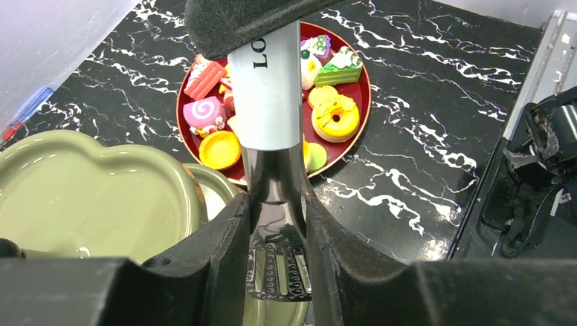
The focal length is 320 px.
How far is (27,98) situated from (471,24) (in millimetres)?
791

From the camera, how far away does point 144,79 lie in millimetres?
572

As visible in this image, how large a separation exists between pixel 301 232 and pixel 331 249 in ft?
0.176

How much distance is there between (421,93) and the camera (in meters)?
0.498

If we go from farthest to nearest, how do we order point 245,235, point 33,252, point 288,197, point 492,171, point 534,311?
point 492,171, point 33,252, point 288,197, point 245,235, point 534,311

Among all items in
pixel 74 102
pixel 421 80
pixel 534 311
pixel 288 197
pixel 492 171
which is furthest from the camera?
pixel 74 102

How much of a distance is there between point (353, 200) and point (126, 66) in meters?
0.476

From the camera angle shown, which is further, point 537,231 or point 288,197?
point 537,231

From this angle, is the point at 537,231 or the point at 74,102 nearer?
the point at 537,231

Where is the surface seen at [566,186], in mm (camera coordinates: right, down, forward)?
(362, 31, 420)

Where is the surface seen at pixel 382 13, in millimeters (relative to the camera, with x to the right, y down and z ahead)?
(166, -265, 569)

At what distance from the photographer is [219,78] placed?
20.48 inches

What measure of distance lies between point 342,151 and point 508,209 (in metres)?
0.225

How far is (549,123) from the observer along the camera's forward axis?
0.333 meters

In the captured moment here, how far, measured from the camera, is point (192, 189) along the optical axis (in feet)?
0.661

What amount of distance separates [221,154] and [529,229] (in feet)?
1.334

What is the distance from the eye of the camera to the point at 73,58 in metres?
0.601

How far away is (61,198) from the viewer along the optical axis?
0.221 metres

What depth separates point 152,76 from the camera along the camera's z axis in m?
0.573

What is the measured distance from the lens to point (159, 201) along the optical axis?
0.685ft

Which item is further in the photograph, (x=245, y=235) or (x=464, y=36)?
(x=464, y=36)

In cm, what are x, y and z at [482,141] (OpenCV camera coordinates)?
(27.6, -3.1, 45.8)

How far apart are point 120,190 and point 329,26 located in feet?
1.572
